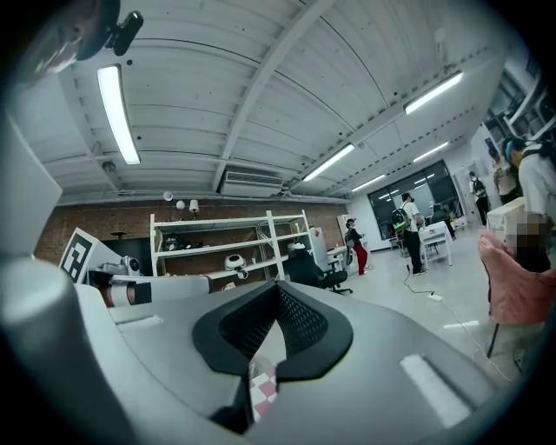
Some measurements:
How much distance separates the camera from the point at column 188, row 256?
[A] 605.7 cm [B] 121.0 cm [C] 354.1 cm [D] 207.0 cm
D
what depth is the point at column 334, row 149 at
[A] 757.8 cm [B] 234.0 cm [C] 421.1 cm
B
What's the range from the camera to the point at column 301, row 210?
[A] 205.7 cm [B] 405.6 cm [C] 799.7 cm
B
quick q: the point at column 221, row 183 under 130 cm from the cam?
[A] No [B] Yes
A
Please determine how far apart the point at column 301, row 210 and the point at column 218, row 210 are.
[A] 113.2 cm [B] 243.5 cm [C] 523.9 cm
B
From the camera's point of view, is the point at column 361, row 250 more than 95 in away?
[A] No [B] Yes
B
